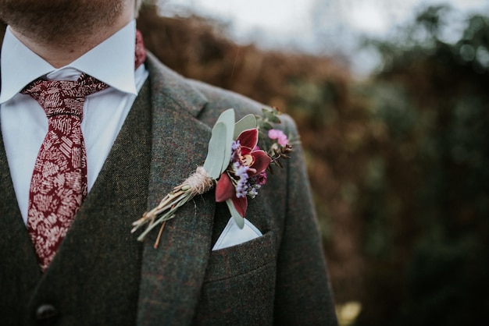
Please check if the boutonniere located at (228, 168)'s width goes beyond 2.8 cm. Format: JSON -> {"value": true}
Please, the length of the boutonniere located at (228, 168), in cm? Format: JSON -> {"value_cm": 17.3}
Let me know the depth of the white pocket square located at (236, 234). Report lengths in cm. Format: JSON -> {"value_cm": 54.8}
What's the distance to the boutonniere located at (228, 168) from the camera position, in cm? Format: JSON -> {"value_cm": 52.2}
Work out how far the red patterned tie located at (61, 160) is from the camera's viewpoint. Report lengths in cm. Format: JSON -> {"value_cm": 52.9}
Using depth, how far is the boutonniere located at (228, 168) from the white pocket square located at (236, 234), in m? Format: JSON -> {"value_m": 0.071}
